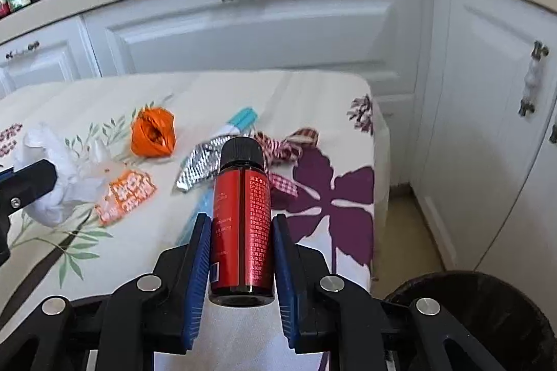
1. To list the red bottle @ (x=242, y=220) ahead of the orange wrapper when naming things across the image from one edge to the other, which edge, right or left, do you begin at?
[a] right
[b] left
a
2. Which has fewer pixel columns between it and the image's right edge: the orange wrapper or the red bottle @ (x=242, y=220)?
[a] the red bottle
[b] the orange wrapper
a
3. After a quarter turn clockwise of the image, which of the red bottle @ (x=242, y=220) or the orange wrapper lies closer to the right edge?
[a] the orange wrapper
[b] the red bottle
a
4. Which would a tape measure from the camera show a smaller reading for, the red bottle @ (x=242, y=220) or the orange wrapper?
[a] the red bottle
[b] the orange wrapper
a
5. If you kept only the pixel columns with index below width / 2, would the printed plastic bag @ (x=126, y=195) still be visible?
[a] no
[b] yes
b
6. Where, right or left, would the printed plastic bag @ (x=126, y=195) be in a top-bottom flipped copy of the picture?
[a] left
[b] right
a
